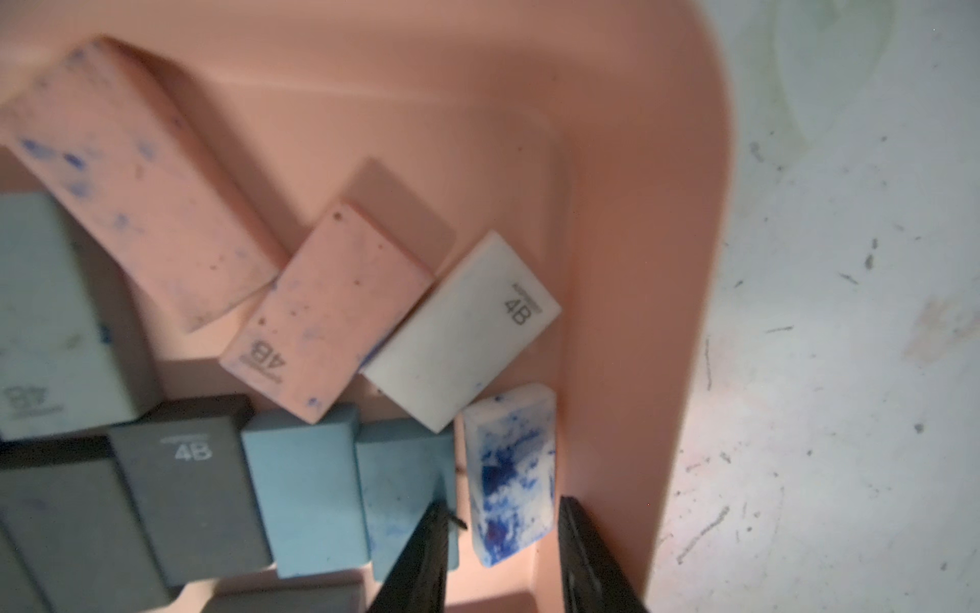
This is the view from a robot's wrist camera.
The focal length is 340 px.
Prompt: A person facing the same way as the camera: which side of the pale eraser at (97, 131) is the blue-stained white eraser at (508, 424) on for them, left or right?
Response: right

Prompt: Which side edge of the image is the pale eraser at (97, 131) not nearer to than the blue-stained white eraser at (508, 424), left or right?
Response: right

